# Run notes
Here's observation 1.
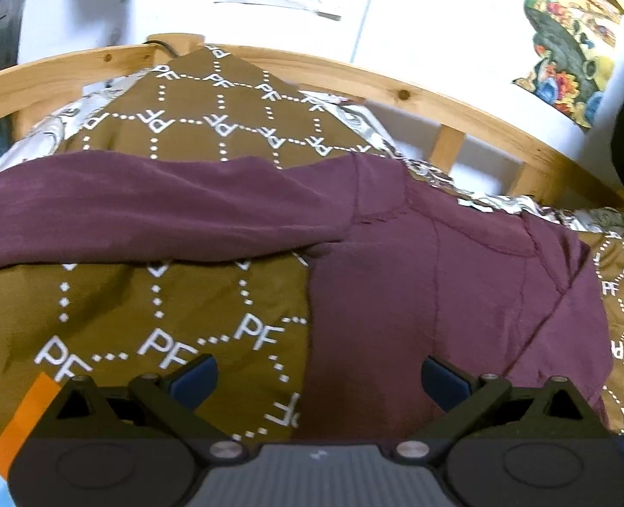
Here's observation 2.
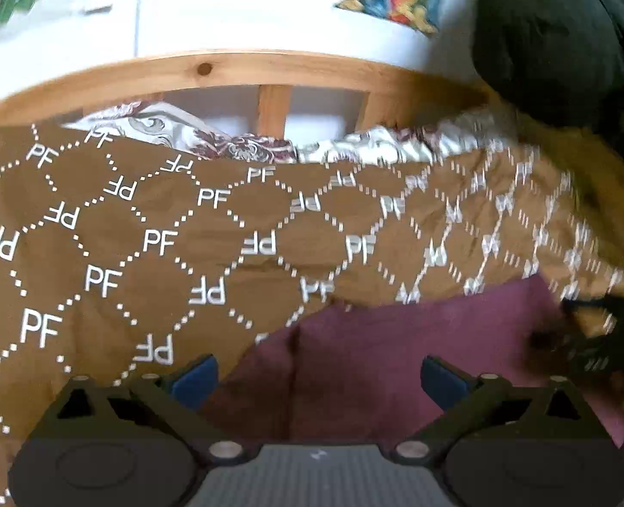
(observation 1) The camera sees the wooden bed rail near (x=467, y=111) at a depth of 46.2 cm.
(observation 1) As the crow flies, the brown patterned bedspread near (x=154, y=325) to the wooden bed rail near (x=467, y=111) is 54.6 cm.
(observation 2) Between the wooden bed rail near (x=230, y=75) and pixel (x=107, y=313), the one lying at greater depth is the wooden bed rail near (x=230, y=75).
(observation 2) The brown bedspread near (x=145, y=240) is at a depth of 26.6 cm.
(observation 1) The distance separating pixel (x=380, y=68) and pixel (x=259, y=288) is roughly 47.3 cm.
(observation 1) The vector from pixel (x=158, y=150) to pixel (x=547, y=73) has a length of 68.2 cm.
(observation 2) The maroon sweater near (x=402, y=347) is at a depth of 26.0 cm.
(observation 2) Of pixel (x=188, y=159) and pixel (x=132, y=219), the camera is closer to pixel (x=132, y=219).
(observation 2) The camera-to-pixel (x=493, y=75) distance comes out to 33.0 cm.
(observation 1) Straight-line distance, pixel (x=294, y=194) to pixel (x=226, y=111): 12.5 cm.
